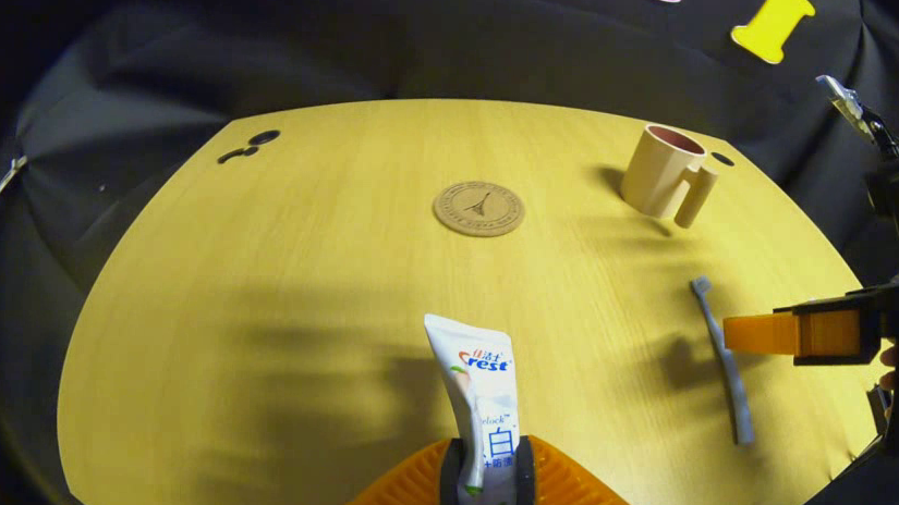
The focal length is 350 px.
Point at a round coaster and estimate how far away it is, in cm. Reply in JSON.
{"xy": [478, 208], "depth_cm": 33.6}
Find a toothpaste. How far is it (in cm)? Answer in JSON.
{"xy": [484, 404], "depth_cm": 12.6}
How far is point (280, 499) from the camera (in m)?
0.15
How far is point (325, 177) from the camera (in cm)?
35.2
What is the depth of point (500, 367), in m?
0.14
